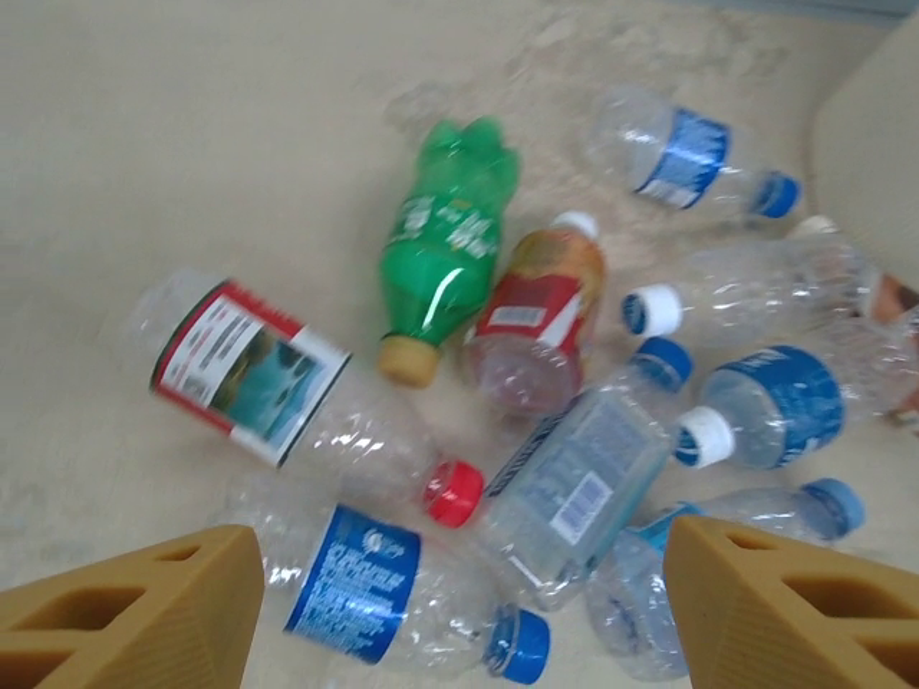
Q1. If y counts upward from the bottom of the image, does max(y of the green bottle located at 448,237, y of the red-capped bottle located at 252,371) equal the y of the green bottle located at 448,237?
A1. yes

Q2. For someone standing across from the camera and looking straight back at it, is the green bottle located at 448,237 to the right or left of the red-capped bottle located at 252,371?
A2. left

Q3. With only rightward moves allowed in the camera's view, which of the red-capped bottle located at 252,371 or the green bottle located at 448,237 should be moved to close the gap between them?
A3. the red-capped bottle

